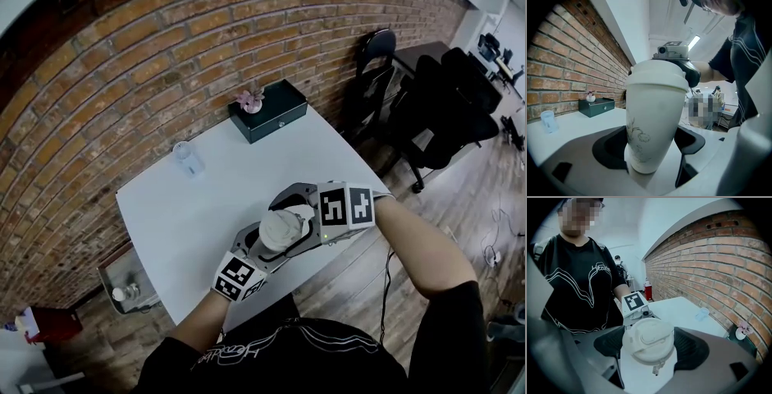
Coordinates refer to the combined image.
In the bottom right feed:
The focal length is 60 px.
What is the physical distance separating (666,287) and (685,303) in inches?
18.92

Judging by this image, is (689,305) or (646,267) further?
(646,267)

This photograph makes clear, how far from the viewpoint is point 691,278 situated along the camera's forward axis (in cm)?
42.5

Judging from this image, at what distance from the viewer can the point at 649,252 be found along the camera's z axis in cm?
110.0

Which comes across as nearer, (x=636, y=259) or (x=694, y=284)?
(x=694, y=284)

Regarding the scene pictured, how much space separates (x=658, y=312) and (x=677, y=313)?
13.1 centimetres

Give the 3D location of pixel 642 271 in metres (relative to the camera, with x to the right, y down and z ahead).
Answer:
(-0.281, -1.094, 2.234)

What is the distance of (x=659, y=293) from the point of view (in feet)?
4.023

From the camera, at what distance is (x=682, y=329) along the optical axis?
66mm

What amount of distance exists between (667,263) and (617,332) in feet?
2.875

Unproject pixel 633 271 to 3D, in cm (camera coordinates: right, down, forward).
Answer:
(-67.1, -109.1, 219.0)

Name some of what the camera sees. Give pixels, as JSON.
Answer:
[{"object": "lid", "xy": [648, 340]}]

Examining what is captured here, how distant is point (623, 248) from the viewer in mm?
1725

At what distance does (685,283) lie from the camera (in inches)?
19.76

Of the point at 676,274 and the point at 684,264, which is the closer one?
the point at 684,264

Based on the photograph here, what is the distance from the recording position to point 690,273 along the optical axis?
0.422 meters

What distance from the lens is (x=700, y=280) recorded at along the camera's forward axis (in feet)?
1.127

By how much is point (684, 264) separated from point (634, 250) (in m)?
2.248
